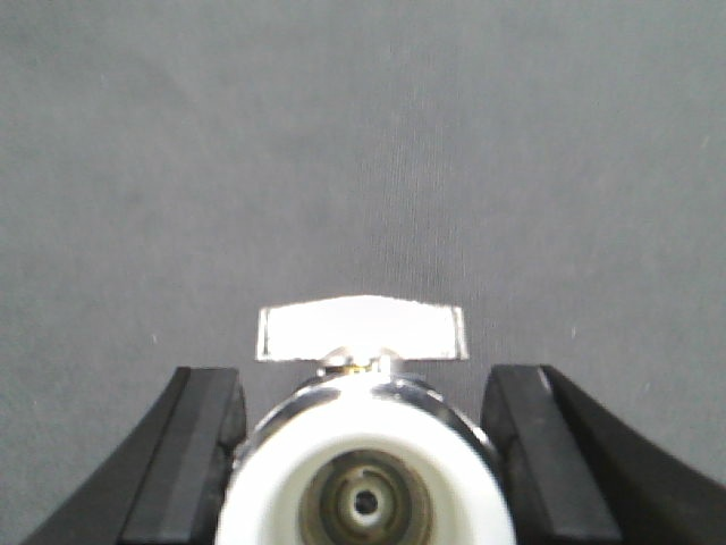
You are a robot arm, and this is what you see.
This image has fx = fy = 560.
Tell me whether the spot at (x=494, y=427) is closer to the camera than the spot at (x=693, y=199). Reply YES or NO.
YES.
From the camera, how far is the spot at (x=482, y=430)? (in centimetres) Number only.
10
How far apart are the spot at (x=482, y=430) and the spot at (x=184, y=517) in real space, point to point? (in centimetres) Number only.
5
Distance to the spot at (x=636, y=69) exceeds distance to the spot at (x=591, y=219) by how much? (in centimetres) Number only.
9
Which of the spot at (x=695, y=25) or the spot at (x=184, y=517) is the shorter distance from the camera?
spot at (x=184, y=517)
